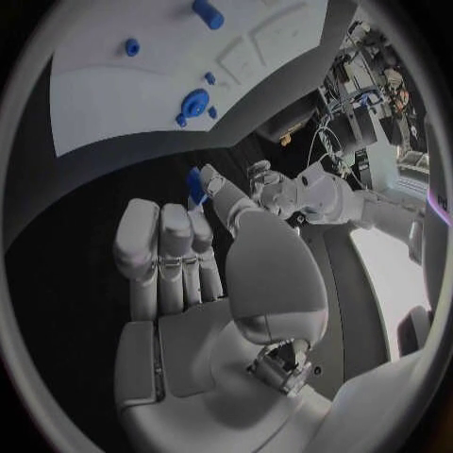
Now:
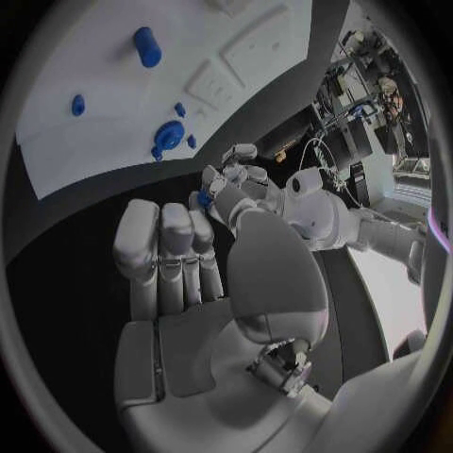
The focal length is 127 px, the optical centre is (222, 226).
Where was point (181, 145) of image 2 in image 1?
[202, 115]
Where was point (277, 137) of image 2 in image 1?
[284, 119]
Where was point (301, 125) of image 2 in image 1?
[308, 108]
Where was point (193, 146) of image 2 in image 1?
[214, 117]
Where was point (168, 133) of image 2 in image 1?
[195, 100]
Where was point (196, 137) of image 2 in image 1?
[217, 108]
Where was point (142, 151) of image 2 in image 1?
[169, 116]
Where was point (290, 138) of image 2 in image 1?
[296, 121]
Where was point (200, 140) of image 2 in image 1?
[220, 111]
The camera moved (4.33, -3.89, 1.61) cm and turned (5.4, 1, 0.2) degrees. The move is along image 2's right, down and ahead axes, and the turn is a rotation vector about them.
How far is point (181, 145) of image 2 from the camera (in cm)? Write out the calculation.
Match in image 1: (202, 115)
Lens distortion: too large to triangulate
Depth: about 27.2 cm
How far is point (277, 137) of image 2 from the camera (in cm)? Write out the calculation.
Match in image 1: (284, 119)
Lens distortion: too large to triangulate
Depth: about 107.2 cm
